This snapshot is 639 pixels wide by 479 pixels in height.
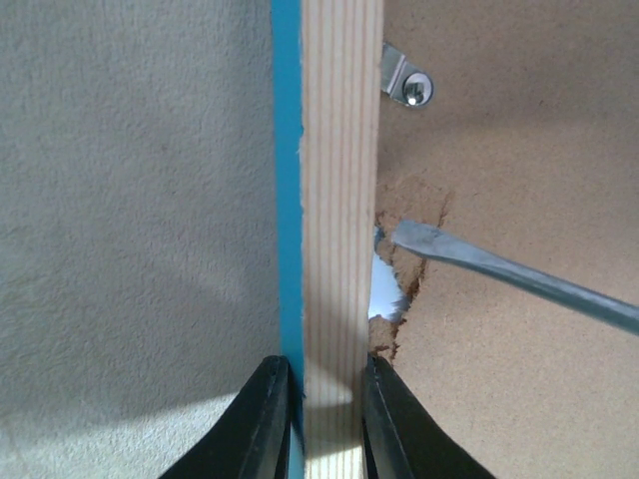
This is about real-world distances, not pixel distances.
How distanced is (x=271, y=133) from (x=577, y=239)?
3.55 inches

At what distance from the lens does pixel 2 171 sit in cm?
6.9

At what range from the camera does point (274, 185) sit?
8.6 cm

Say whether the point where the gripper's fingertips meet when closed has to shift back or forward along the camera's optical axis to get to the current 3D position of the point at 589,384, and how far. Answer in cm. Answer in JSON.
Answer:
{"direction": "forward", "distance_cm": 3.7}

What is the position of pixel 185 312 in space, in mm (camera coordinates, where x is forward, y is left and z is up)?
(87, 30, -16)

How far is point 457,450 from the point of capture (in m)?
0.054

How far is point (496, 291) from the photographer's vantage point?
4.20 inches

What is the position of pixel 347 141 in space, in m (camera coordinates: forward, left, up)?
(0.068, -0.005, 0.017)

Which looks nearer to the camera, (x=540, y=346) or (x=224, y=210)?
(x=224, y=210)

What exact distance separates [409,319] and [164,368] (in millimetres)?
61

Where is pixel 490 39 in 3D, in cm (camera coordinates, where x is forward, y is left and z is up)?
(8.3, -3.7, 4.3)

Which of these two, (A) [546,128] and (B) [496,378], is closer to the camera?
(A) [546,128]

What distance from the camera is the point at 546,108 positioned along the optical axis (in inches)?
3.66

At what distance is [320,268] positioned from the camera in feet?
0.239

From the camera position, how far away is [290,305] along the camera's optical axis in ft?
0.274

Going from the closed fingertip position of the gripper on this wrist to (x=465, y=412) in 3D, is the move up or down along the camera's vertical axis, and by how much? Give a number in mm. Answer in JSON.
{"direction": "down", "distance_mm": 18}

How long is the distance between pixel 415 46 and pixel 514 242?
2.20 inches

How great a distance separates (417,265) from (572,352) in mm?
70

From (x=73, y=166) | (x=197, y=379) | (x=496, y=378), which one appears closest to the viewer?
(x=73, y=166)

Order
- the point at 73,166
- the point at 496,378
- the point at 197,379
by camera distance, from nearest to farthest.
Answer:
the point at 73,166
the point at 197,379
the point at 496,378

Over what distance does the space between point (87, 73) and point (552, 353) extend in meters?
0.142

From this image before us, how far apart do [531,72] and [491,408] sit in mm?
96

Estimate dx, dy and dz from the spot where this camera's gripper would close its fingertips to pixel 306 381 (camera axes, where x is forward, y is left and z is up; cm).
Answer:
(-1.7, 0.4, 0.5)

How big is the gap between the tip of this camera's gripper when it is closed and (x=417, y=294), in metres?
0.031

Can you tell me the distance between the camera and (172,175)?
78 mm

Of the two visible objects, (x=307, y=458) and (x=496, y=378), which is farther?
(x=496, y=378)

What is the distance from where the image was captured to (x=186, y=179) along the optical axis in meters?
0.079
